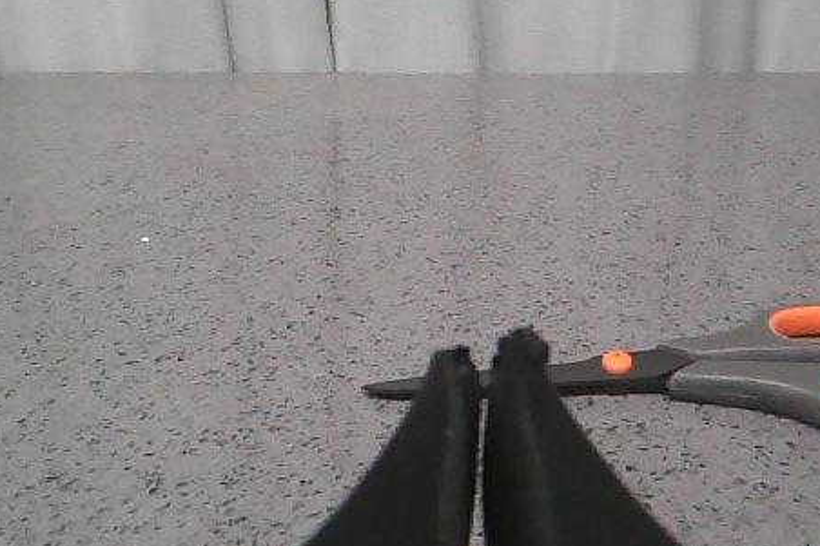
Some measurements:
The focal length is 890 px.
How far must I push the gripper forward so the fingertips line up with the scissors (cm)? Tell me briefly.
14.5 cm along the approach axis.
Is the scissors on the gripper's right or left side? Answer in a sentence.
Pretty sure it's right.
